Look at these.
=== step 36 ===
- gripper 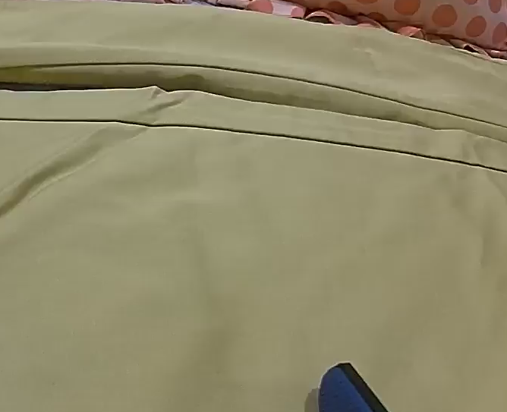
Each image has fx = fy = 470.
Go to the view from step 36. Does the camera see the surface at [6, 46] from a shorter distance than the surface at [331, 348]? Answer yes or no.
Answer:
No
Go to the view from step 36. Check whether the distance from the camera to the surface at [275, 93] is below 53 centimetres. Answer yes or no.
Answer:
Yes
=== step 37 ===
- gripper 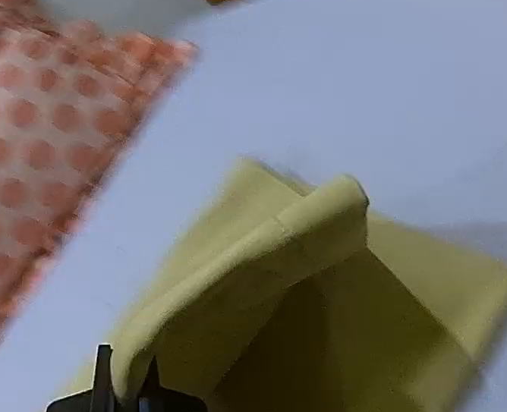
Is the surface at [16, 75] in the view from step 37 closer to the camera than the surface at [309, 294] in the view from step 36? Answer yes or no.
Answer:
No
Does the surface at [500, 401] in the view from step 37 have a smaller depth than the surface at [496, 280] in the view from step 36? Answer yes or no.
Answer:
Yes
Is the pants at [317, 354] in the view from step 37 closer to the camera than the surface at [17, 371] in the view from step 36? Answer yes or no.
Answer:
No
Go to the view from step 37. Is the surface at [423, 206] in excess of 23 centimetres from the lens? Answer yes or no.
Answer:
No
